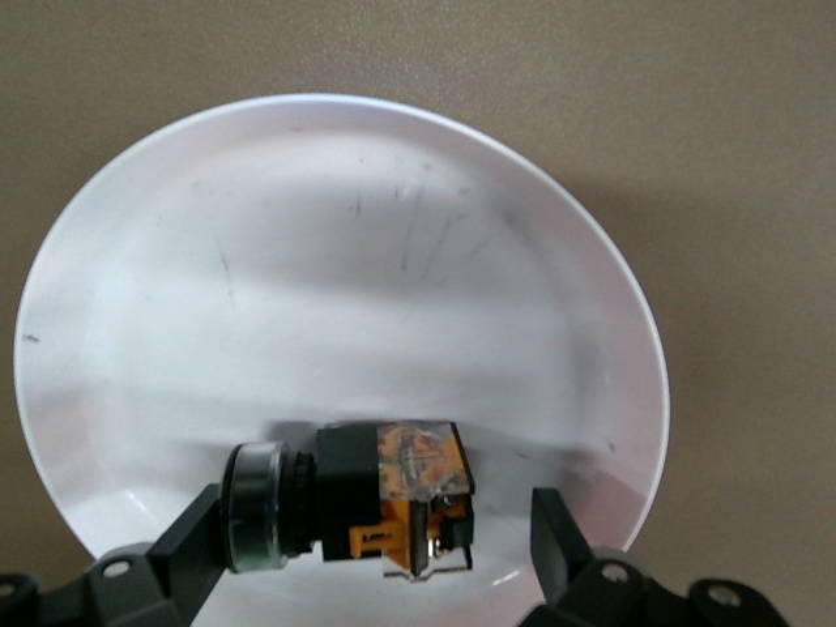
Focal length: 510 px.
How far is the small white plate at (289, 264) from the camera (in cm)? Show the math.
True span ≈ 17.7 cm
Edge pixels: (15, 361), (662, 361)
Span in the image = 662 - 15 = 647 px
Distance from the camera = focal length * true span / span in the image = 510 * 17.7 / 647 = 14.0 cm
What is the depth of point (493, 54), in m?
0.129
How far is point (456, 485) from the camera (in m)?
0.134
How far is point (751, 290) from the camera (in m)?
0.144
